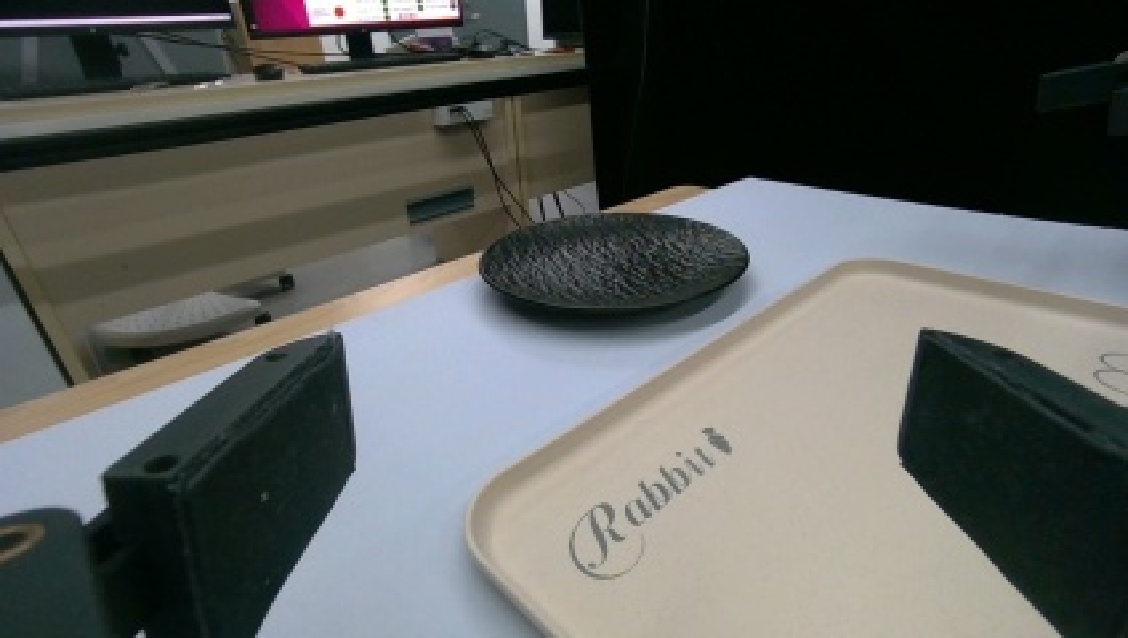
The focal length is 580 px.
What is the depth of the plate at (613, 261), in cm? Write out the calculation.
True span ≈ 19.9 cm
Edge pixels: (480, 263), (748, 263)
Span in the image = 748 - 480 = 268 px
Distance = focal length · true span / span in the image = 580 · 19.9 / 268 = 43.1 cm
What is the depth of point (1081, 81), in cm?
38.0
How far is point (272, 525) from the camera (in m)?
0.070
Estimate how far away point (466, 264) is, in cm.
57.7
